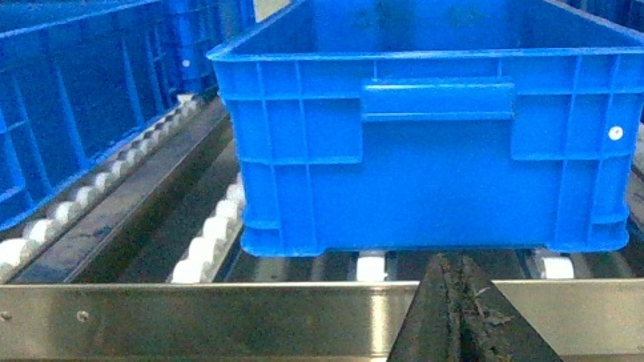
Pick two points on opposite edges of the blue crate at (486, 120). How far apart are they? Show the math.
Physical span ≈ 29.0 cm
Opposite edges: (233, 124), (638, 118)
Span in pixels = √((638 − 233)² + (124 − 118)²) = 405 px
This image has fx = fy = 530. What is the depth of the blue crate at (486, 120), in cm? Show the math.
Distance = focal length × physical span ÷ span in pixels = 530 × 29.0 ÷ 405 = 38.0 cm
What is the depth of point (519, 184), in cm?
39.8
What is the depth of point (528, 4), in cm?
69.6
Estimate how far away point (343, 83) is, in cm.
36.5
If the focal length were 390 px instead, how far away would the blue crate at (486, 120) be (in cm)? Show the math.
Distance = focal length × physical span ÷ span in pixels = 390 × 29.0 ÷ 405 = 27.9 cm
